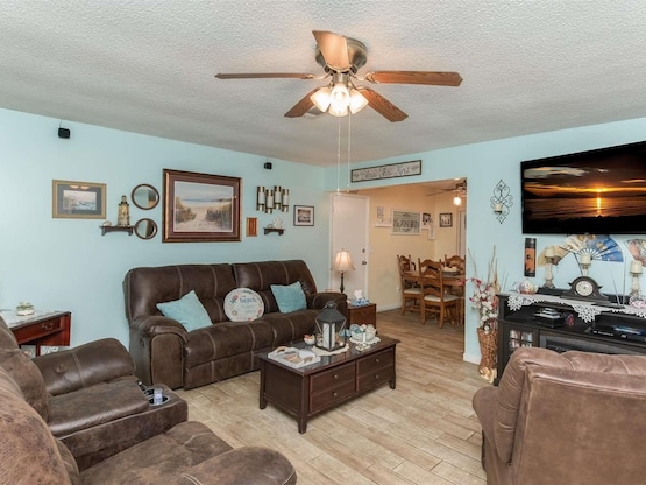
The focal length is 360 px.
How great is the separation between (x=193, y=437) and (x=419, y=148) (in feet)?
12.0

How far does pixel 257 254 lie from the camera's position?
15.9 ft

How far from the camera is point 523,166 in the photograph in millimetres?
3383

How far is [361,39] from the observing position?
1.83 m

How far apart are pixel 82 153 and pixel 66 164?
6.8 inches

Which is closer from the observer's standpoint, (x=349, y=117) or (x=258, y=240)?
(x=349, y=117)

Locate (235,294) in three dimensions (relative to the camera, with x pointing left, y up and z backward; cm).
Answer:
(97, -58, -401)

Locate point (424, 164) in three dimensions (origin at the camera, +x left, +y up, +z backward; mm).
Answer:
(-1250, 951, -4311)

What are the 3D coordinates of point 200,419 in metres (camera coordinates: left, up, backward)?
(0.91, -1.32, -2.71)

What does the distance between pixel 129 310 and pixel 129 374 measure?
133cm

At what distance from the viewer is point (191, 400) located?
3030 millimetres

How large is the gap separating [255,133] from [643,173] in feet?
11.2

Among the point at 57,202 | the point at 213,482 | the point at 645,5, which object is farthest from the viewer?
the point at 57,202

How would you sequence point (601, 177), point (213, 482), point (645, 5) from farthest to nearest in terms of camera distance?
point (601, 177) → point (645, 5) → point (213, 482)

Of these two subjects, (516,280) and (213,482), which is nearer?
(213,482)

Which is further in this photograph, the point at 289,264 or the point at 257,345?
the point at 289,264

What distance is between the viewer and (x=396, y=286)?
681 cm

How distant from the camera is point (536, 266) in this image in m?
3.42

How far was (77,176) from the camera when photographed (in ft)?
11.5

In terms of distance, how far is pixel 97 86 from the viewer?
102 inches

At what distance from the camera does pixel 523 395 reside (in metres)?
1.20

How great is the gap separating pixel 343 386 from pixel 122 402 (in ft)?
5.28

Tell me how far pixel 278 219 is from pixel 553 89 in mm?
3529
